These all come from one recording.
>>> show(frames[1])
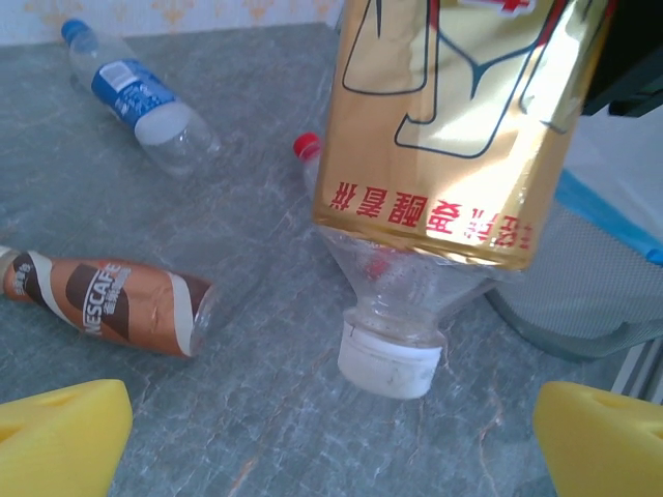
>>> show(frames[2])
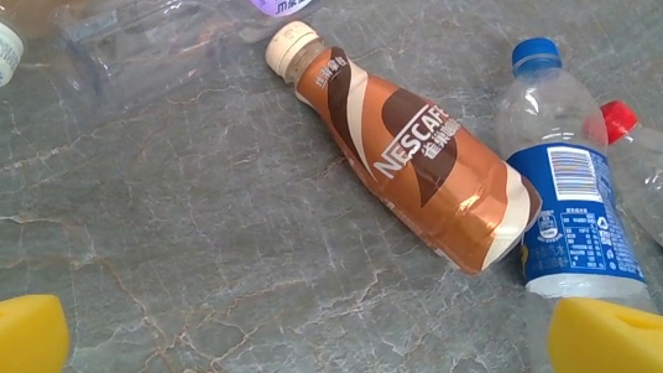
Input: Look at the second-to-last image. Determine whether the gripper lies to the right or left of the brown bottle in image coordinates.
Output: right
